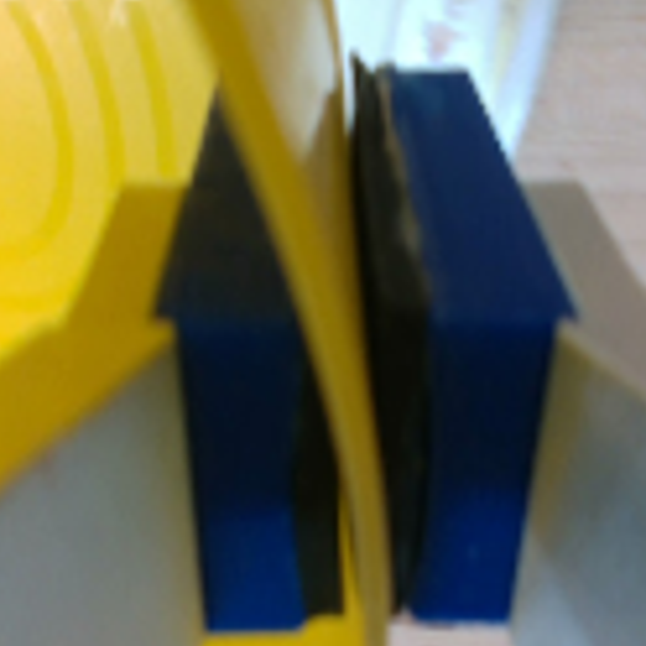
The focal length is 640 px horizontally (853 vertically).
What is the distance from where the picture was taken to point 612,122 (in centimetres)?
20.0

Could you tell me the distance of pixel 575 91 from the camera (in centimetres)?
19.7

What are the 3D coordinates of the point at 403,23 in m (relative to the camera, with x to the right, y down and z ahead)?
(0.024, -0.066, 0.190)

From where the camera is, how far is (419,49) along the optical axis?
19.3cm

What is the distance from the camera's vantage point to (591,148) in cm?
20.4

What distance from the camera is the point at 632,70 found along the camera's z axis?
19.3 cm

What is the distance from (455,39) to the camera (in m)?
0.191

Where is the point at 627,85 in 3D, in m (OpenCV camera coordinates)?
(0.091, -0.053, 0.195)

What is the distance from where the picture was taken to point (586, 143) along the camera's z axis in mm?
204

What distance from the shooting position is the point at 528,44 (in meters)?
0.187

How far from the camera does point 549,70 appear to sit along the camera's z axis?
19.5 cm
